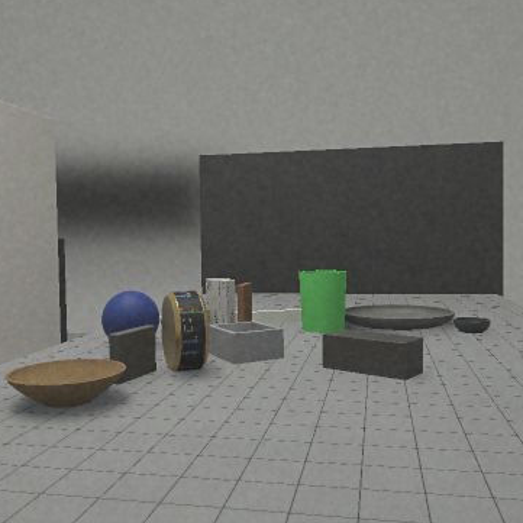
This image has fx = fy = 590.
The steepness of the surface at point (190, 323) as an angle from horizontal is 72 degrees.
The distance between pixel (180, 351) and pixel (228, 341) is 9 centimeters.
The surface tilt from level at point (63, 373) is 43 degrees.
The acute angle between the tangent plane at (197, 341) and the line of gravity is 7 degrees.
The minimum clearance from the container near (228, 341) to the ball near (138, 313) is 8 centimeters.
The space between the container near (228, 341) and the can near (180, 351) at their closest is 3 centimeters.
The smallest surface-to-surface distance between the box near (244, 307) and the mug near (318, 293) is 8 centimeters.
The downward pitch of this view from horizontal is 2 degrees.
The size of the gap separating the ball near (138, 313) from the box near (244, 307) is 13 centimeters.
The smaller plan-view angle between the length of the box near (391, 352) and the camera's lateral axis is 39 degrees.
